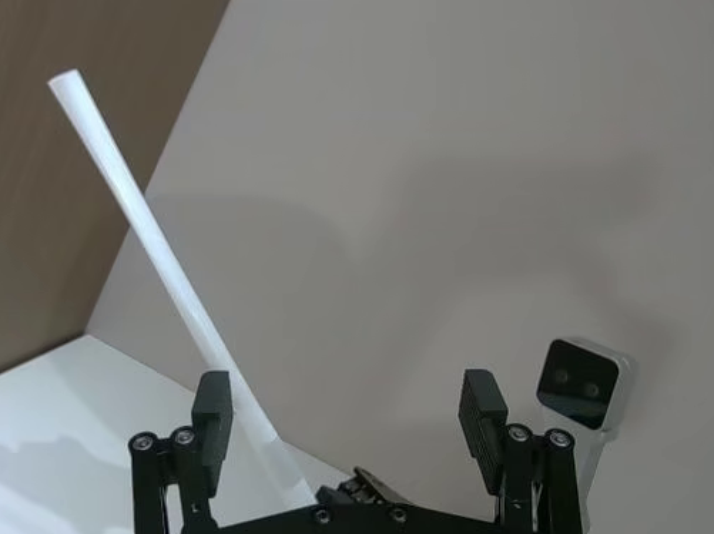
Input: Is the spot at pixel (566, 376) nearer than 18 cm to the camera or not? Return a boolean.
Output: false
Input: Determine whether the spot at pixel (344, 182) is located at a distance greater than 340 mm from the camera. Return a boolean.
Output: true
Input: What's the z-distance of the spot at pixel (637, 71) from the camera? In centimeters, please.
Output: roughly 56 cm
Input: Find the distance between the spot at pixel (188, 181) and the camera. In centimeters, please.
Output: roughly 66 cm
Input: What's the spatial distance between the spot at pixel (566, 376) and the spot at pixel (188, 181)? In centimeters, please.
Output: roughly 49 cm
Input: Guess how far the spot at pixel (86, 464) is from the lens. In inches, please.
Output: roughly 19 in
